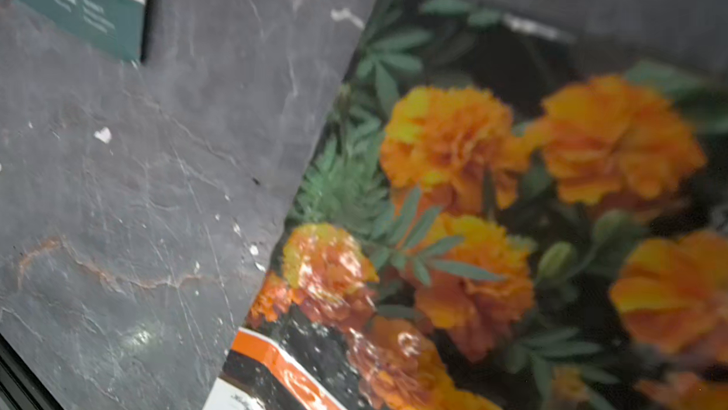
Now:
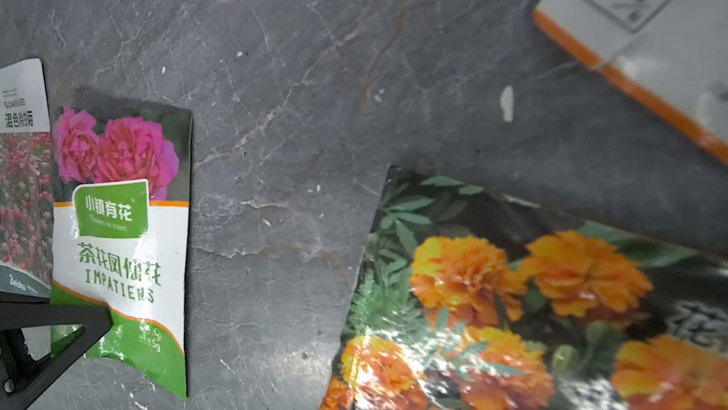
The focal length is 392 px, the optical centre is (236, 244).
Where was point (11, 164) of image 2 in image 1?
out of view
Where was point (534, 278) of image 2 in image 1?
moved
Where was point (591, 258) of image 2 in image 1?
moved
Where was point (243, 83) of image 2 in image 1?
out of view
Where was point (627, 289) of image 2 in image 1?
moved
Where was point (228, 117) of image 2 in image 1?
out of view
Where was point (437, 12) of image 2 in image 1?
out of view
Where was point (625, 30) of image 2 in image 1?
out of view
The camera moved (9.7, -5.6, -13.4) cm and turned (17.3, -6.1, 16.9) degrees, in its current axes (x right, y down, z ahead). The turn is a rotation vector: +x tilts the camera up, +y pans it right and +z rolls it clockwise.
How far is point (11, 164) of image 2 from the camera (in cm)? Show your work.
Match in image 1: out of view, so can't triangulate
Depth by eye ≈ 30.7 cm
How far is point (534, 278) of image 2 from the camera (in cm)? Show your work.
Match in image 1: it moved, so can't triangulate
Depth by eye ≈ 11.1 cm
